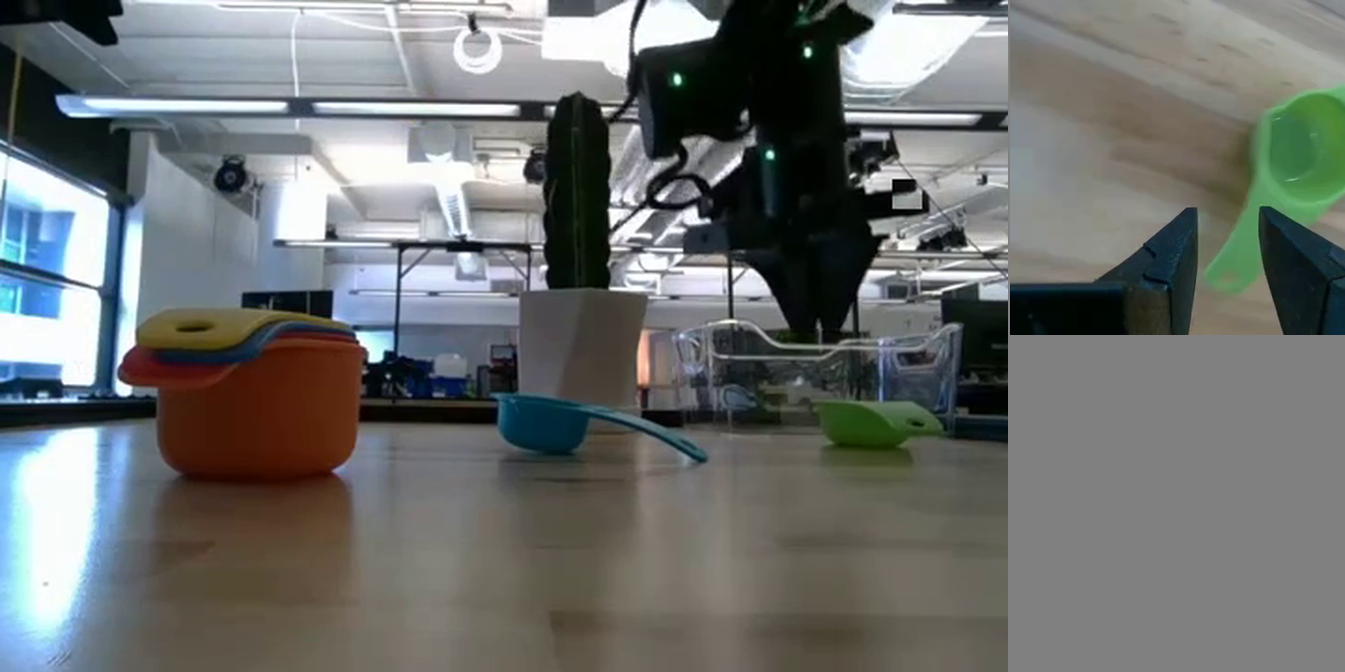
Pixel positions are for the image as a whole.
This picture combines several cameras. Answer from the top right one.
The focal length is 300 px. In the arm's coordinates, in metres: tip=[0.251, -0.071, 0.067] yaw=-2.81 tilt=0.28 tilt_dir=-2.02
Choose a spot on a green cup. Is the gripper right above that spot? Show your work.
Green cup: pixel (1314, 152)
Where the gripper would land: (1194, 176)
Offset right in the picture ≈ 0.080 m
Offset up in the picture ≈ 0.014 m
Picture right, in the arm's axes = (cos(yaw), sin(yaw)) = (cos(-2.81), sin(-2.81)) = (-0.946, -0.326)
Picture up, in the arm's axes = (-sin(yaw), cos(yaw)) = (0.326, -0.946)
Move = offset right × picture right + offset up × picture up = 0.080 × (-0.946, -0.326) + 0.014 × (0.326, -0.946) = (-0.071, -0.039) m
New position = tip + move = (0.251, -0.071) + (-0.071, -0.039) = (0.180, -0.110) m
Length of the move = √((-0.071)² + (-0.039)²) = 0.081 m
Lined up (within 0.02 m)? 0.081 ≥ 0.02, so no
